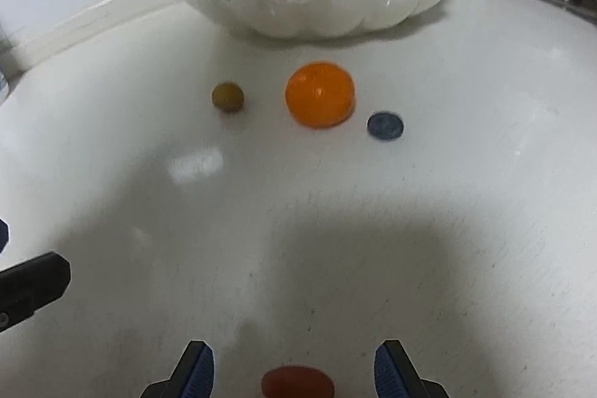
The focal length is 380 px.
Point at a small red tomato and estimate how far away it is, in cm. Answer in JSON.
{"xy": [298, 385], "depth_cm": 14.6}
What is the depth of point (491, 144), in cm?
21.8
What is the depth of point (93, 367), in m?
0.171
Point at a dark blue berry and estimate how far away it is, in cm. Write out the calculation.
Pixel: (385, 125)
Edge pixels: (366, 126), (404, 126)
Apparent size = 404 - 366 = 38 px
Real size ≈ 2.4 cm
Depth = focal length * real size / apparent size = 380 * 2.4 / 38 = 24.0 cm
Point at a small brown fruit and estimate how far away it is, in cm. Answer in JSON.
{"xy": [228, 96], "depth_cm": 24.8}
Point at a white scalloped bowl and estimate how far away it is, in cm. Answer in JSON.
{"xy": [319, 11], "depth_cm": 24.2}
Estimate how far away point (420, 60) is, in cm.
27.6
